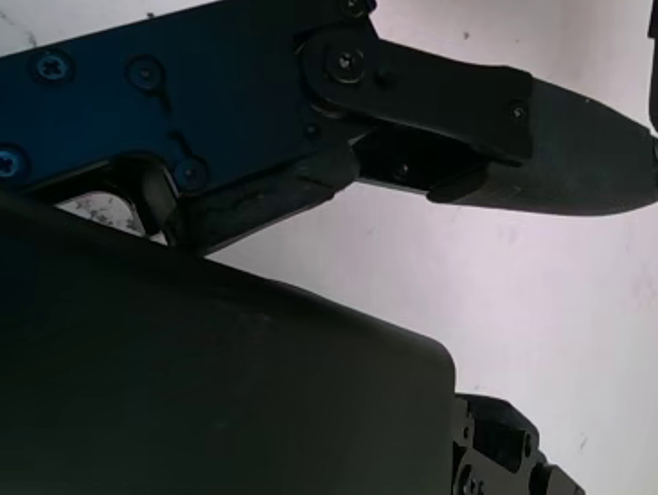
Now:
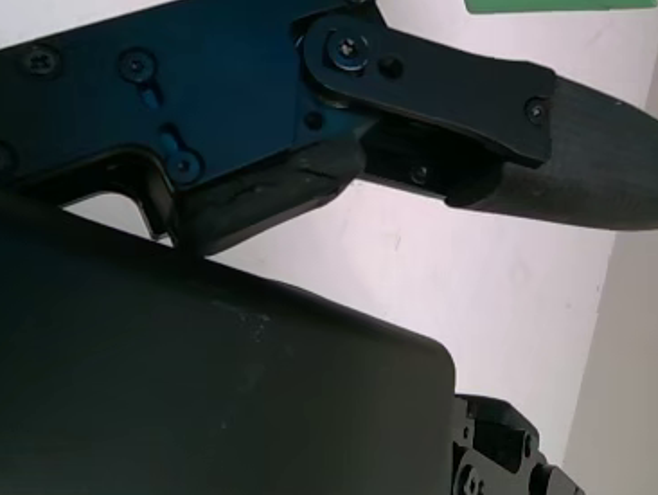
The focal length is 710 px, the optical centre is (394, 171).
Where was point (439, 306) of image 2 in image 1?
[547, 306]
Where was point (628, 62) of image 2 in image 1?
out of view
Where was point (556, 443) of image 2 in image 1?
[657, 470]
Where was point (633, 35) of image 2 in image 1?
out of view
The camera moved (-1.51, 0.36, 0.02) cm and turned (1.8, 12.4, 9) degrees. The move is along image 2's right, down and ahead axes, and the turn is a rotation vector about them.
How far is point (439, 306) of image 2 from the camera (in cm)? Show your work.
Match in image 1: (547, 306)
Lens distortion: small
With the camera's turn undone = (547, 306) rotated by (-1.8, -12.4, -9) degrees = (413, 312)
Parallax in x = 413 - 439 = -26 px
Pixels from centre = 413 - 394 = 19 px
Depth = (focal length × move right - pixels from centre × move ahead) / parallax = (710 × (-1.51) - 19 × 0.02) / (-26) = (-1072.1 - 0.38) / (-26) = -1072.48 / (-26) = 41.2 cm
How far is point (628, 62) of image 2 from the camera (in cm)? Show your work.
Match in image 1: out of view, so can't triangulate
Depth by eye ≈ 73.9 cm
